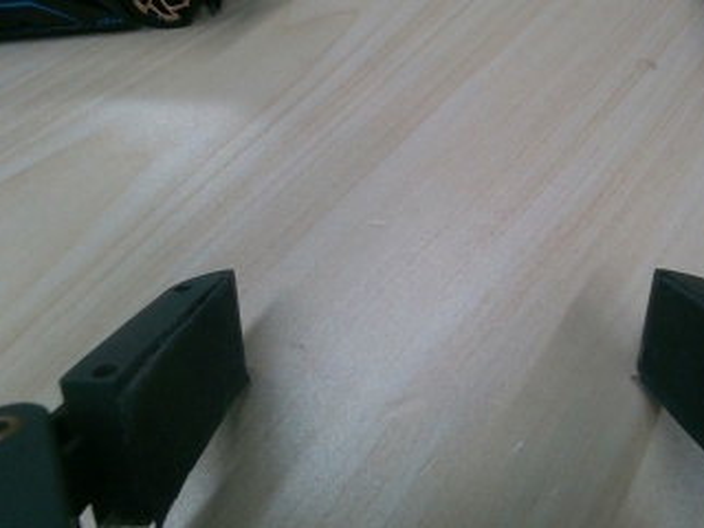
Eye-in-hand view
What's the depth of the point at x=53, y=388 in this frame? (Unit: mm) 105mm
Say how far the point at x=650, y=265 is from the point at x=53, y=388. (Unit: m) 0.136m
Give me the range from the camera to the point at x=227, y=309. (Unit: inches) 3.4in
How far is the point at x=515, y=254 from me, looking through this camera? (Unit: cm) 11.2cm
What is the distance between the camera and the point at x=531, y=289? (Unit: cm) 10.7cm
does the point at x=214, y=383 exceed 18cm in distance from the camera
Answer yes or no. No
